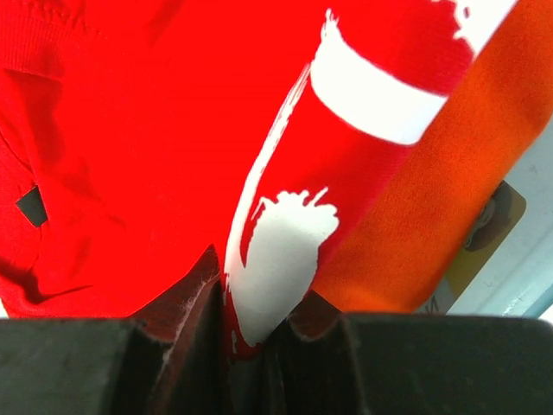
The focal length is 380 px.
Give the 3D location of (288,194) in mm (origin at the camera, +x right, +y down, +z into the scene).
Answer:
(2, -2, 68)

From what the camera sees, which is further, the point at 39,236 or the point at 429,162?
the point at 39,236

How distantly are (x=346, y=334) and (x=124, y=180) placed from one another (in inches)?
5.69

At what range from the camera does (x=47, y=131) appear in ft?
0.478

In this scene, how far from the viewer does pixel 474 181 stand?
0.119 metres

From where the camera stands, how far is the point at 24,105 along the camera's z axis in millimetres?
137

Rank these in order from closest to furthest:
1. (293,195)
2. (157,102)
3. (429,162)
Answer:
(293,195), (429,162), (157,102)

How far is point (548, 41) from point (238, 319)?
0.106 meters

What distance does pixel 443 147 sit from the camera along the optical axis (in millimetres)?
113

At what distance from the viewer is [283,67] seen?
0.390 feet

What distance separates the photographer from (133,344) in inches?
1.39

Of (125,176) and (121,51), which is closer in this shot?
(121,51)

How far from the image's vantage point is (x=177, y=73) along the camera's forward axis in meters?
0.131

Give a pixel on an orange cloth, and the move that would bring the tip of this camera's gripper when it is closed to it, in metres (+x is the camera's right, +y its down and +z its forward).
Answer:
[474, 156], offset (0.073, -0.033, -0.033)

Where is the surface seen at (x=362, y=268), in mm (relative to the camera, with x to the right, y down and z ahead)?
(29, 21, 129)

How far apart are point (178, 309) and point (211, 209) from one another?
0.073 meters

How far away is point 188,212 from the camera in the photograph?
0.155m
